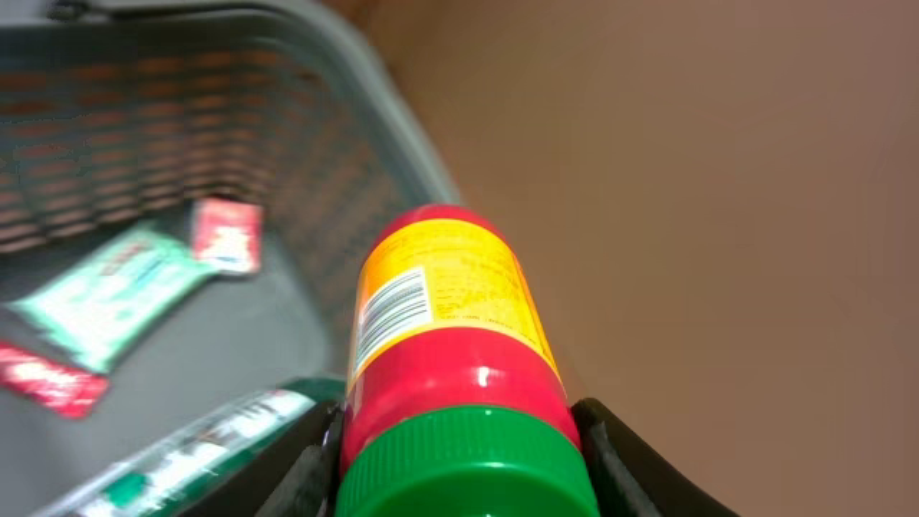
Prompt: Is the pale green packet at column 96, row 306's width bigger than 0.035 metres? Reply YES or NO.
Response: YES

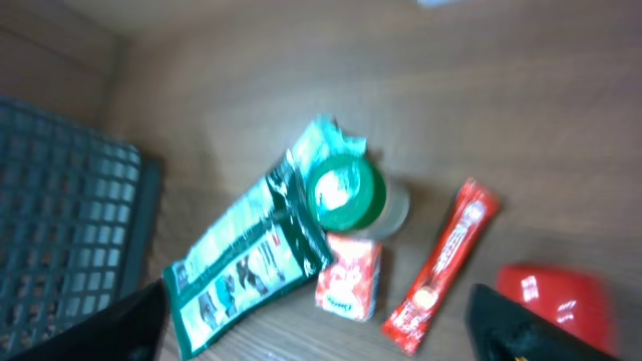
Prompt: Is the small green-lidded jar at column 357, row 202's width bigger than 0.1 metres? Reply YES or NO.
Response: NO

